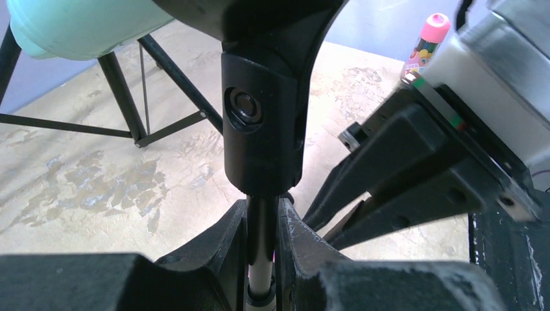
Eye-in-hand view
Report the point-to-point distance between the surface at (395, 185) and the surface at (101, 246).
Answer:
roughly 0.329 metres
Report the point-to-point distance between the surface at (328, 215) and the surface at (386, 189).
Answer:
roughly 0.037 metres
Report the point-to-point distance between the surface at (316, 135) and the surface at (464, 60).
Answer:
roughly 0.354 metres
quick q: the surface at (328, 215) under 0.3 metres from the cam?
Answer:
yes
From the camera, how far is the surface at (395, 185)?
Answer:
roughly 0.139 metres
I want to know how far the surface at (464, 60) is from the camera.
Answer:
roughly 0.107 metres
quick check: the surface at (101, 246) or the surface at (487, 95) closer to cam?
Answer:
the surface at (487, 95)
i need the depth for the surface at (316, 135)
Answer:
roughly 0.461 metres
